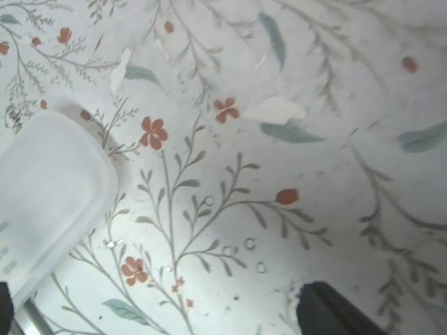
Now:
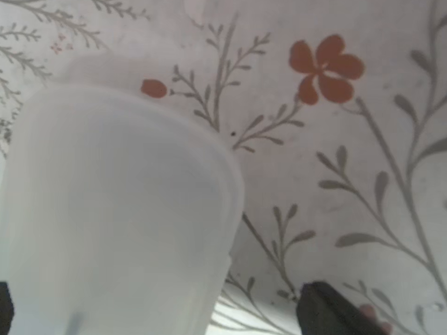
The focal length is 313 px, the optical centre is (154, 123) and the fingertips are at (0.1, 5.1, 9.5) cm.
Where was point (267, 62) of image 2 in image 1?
[133, 120]
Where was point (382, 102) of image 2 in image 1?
[170, 155]
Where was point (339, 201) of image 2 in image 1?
[142, 197]
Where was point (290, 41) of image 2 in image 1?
[144, 115]
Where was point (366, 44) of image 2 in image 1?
[170, 127]
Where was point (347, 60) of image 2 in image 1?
[162, 131]
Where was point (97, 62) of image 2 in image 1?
[67, 94]
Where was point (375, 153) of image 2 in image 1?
[162, 177]
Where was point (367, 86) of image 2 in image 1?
[167, 145]
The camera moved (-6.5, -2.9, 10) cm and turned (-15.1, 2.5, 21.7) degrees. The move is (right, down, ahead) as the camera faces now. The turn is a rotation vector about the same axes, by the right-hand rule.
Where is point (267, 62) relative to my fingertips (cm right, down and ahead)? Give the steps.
Match in image 1: (133, 120)
Lens distortion: small
Corrected for the turn = (133, 120) rotated by (15.1, -2.5, -21.7) degrees = (103, 48)
Disparity in x = 103 - 267 = -164 px
Pixels from centre = 103 - 154 = -51 px
Depth = (focal length · move right - pixels from centre · move ahead) / disparity = (313 · (-6.5) - (-51) · 10) / (-164) = (-2034.5 - (-510)) / (-164) = -1524.5 / (-164) = 9.3 cm
Right of the camera = (x - centre x) · depth / focal length = (267 - 154) · 9.3 / 313 = 3.4 cm
Down from the camera = (y - centre y) · depth / focal length = (62 - 123) · 9.3 / 313 = -1.8 cm
From the fingertips = (right, down, depth) - fingertips = (3.4, -1.8, 9.3) - (0.1, 5.1, 9.5) = (3.3, -6.9, -0.2) cm
Is that point where the fingertips would close? no
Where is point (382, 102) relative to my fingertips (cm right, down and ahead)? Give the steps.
Match in image 1: (170, 155)
Lens distortion: small
Corrected for the turn = (170, 155) rotated by (15.1, -2.5, -21.7) degrees = (152, 68)
Disparity in x = 152 - 382 = -230 px
Pixels from centre = 152 - 154 = -2 px
Depth = (focal length · move right - pixels from centre · move ahead) / disparity = (313 · (-6.5) - (-2) · 10) / (-230) = (-2034.5 - (-20)) / (-230) = -2014.5 / (-230) = 8.8 cm
Right of the camera = (x - centre x) · depth / focal length = (382 - 154) · 8.8 / 313 = 6.4 cm
Down from the camera = (y - centre y) · depth / focal length = (102 - 123) · 8.8 / 313 = -0.6 cm
From the fingertips = (right, down, depth) - fingertips = (6.4, -0.6, 8.8) - (0.1, 5.1, 9.5) = (6.3, -5.7, -0.7) cm
Is that point where the fingertips would close? no
